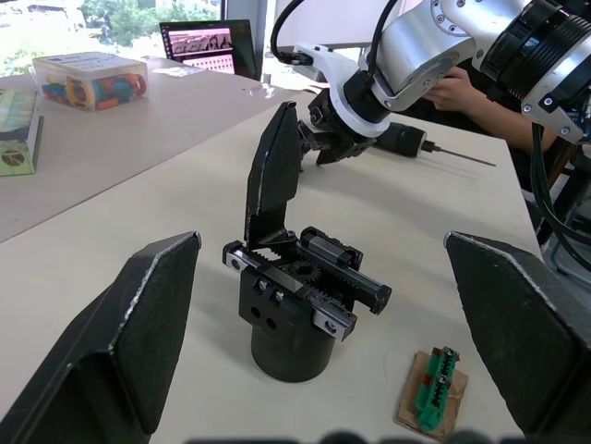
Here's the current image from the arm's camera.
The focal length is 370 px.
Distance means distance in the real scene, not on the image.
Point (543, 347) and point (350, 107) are 269 millimetres apart.
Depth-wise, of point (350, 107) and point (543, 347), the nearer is point (543, 347).
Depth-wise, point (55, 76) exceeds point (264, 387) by 284 millimetres.
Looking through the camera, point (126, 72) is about 502 millimetres away.
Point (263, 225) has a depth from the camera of 183 millimetres.
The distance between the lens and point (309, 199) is 343 millimetres.
